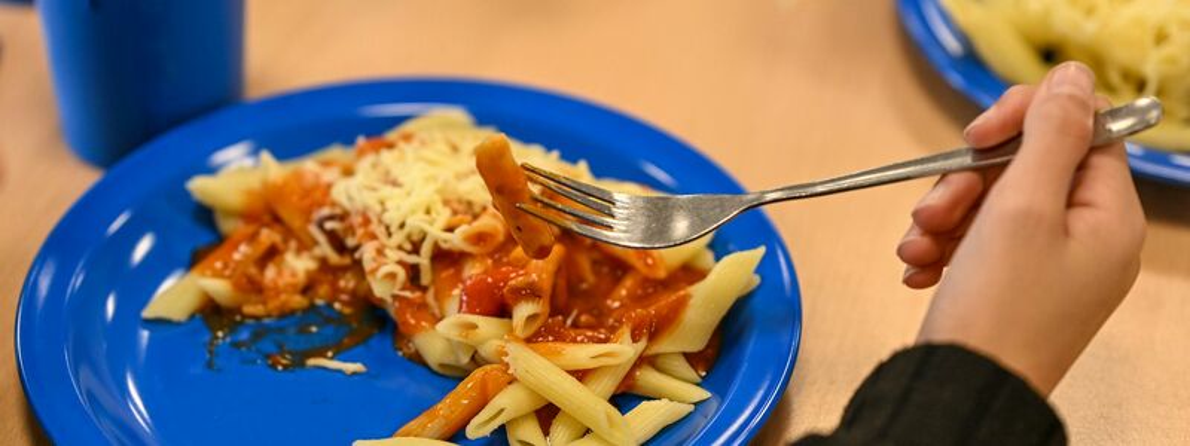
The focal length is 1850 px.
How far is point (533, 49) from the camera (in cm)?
72.7
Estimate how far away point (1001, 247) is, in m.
0.462
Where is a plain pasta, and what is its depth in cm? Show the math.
Position in the image: (710, 304)
Edges: (653, 354), (759, 247)
Apparent size = √((759 - 653)² + (354 - 247)²) = 151 px
Physical size ≈ 4.5 cm
Depth = focal length · physical size / apparent size = 1850 · 4.5 / 151 = 55.1 cm
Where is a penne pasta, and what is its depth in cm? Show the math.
Position in the image: (512, 195)
Edges: (485, 140), (543, 257)
Apparent size = √((543 - 485)² + (257 - 140)²) = 131 px
Physical size ≈ 3.8 cm
Depth = focal length · physical size / apparent size = 1850 · 3.8 / 131 = 53.7 cm
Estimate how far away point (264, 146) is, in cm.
63.5
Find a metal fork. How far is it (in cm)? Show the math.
Position in the image: (719, 208)
Edges: (522, 208), (1160, 115)
Apparent size = √((1160 - 522)² + (208 - 115)²) = 645 px
Physical size ≈ 19.1 cm
Depth = focal length · physical size / apparent size = 1850 · 19.1 / 645 = 54.8 cm
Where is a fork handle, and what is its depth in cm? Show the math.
Position in the image: (972, 156)
Edges: (754, 204), (1159, 115)
Apparent size = √((1159 - 754)² + (204 - 115)²) = 415 px
Physical size ≈ 11.4 cm
Depth = focal length · physical size / apparent size = 1850 · 11.4 / 415 = 50.8 cm
